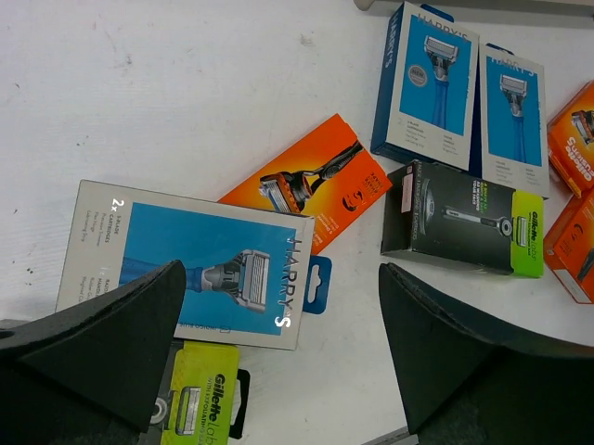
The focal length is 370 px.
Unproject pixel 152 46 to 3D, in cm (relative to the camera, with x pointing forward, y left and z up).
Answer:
(35.8, 14.1, 17.9)

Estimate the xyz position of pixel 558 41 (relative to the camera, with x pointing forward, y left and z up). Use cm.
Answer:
(56.6, -41.3, 29.1)

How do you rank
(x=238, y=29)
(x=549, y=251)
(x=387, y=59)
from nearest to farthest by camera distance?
(x=238, y=29) < (x=387, y=59) < (x=549, y=251)

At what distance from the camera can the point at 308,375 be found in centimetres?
35.9

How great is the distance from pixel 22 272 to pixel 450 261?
0.393m

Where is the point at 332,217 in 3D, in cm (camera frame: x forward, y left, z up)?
(36.6, -3.7, 0.9)

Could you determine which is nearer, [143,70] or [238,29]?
[143,70]

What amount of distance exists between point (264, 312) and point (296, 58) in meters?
0.284

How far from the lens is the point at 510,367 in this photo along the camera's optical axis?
0.198ft

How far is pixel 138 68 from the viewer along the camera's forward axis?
351 mm

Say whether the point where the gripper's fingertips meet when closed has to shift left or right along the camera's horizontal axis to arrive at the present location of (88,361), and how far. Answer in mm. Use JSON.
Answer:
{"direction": "left", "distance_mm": 40}

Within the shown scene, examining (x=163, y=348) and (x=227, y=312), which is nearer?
(x=163, y=348)

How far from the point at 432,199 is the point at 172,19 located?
1.062 feet

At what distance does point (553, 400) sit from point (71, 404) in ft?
0.285

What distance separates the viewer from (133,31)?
35.5 cm

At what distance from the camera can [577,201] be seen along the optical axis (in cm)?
50.3

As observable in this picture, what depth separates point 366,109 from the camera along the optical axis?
429 millimetres

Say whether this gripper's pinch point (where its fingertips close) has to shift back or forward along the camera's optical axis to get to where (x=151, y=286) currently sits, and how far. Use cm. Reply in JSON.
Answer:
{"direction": "back", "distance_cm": 3.5}

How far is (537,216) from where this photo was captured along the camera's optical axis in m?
0.420

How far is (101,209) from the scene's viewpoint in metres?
0.279

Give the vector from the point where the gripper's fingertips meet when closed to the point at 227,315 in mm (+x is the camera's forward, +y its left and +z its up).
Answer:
(145, 49, -55)

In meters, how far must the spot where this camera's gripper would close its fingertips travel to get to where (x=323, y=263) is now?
0.174

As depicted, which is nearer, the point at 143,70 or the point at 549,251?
the point at 143,70

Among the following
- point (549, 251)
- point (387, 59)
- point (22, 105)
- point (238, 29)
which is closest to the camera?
point (22, 105)

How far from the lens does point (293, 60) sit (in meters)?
0.408

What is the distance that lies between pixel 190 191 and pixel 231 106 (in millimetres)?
100

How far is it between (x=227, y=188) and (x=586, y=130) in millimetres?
519
